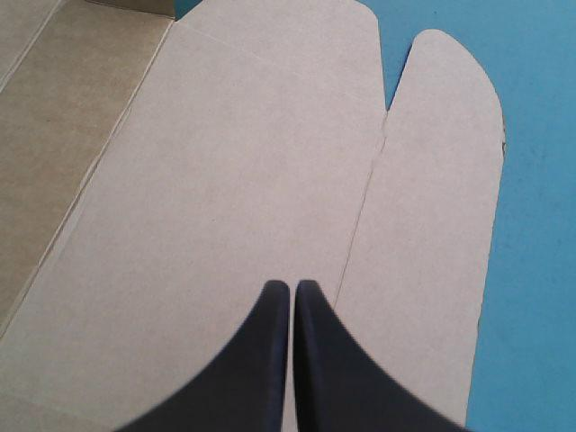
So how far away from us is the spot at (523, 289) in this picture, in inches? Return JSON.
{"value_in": 12.8}
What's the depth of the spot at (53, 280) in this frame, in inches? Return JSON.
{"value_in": 11.1}
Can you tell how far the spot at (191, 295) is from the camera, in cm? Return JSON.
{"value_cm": 29.1}
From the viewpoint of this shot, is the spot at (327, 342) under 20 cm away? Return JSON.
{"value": true}
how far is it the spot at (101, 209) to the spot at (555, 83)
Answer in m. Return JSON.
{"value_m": 0.393}
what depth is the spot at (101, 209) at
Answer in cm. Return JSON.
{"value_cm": 30.2}
